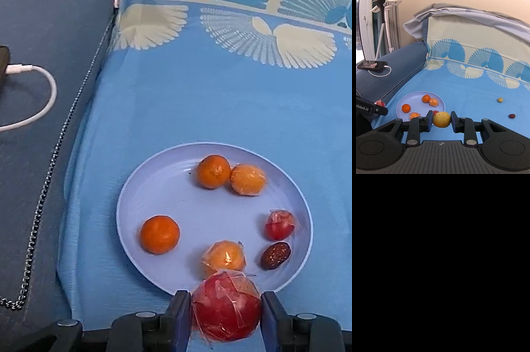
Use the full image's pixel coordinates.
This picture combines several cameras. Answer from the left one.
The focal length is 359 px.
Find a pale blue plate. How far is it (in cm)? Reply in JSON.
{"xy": [142, 198], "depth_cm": 37.0}
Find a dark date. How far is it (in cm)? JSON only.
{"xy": [275, 255], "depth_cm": 34.6}
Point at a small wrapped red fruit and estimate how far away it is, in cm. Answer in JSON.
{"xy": [279, 225], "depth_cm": 36.2}
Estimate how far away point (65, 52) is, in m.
0.36
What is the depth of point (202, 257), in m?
0.35
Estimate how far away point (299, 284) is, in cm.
35.0
